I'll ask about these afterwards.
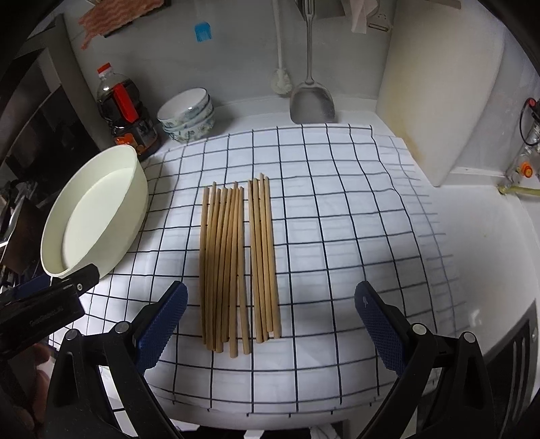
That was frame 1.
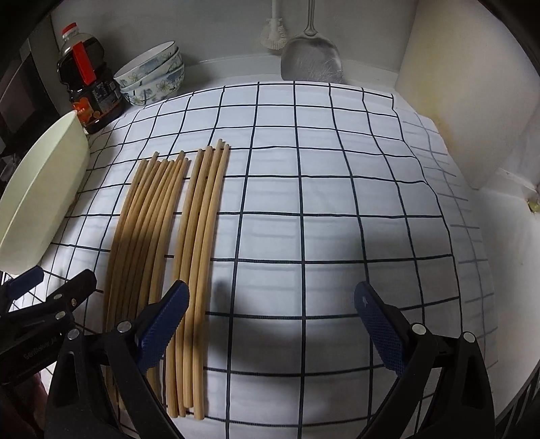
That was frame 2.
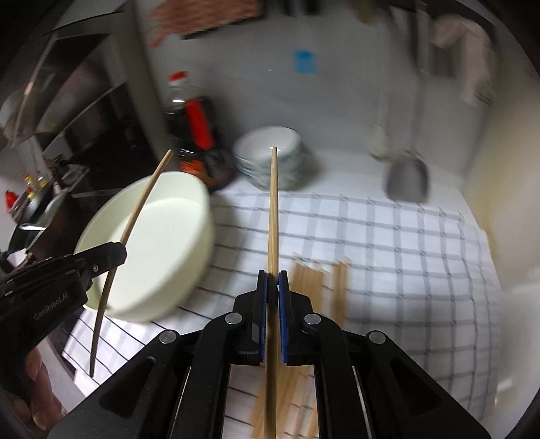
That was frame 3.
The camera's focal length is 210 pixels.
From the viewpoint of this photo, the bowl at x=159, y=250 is 31 cm away.
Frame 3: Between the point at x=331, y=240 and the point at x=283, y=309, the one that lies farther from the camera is the point at x=331, y=240.
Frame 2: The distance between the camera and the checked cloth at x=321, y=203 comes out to 17 cm.
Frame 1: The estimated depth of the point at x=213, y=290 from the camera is 25 cm.
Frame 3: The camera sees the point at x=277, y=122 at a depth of 39 cm.
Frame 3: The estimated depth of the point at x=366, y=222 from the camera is 31 cm.
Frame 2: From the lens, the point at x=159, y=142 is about 22 cm away.
